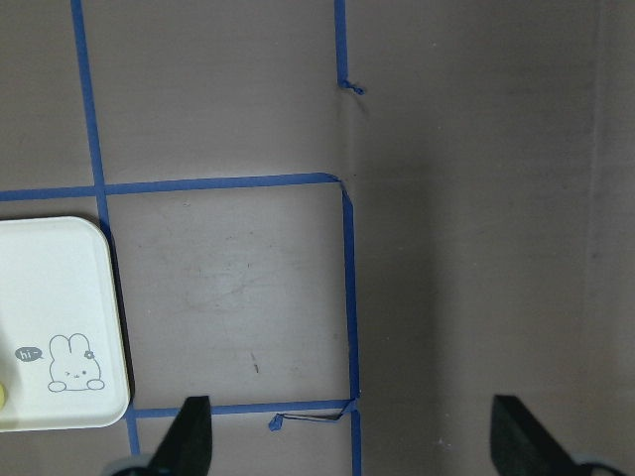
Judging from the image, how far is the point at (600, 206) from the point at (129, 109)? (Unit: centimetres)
46.5 centimetres
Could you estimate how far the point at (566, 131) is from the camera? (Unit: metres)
0.438 metres
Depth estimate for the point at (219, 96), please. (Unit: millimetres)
432 millimetres
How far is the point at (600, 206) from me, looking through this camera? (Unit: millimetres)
451 millimetres
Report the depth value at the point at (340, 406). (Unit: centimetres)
48.9 centimetres
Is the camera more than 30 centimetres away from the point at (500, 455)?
No
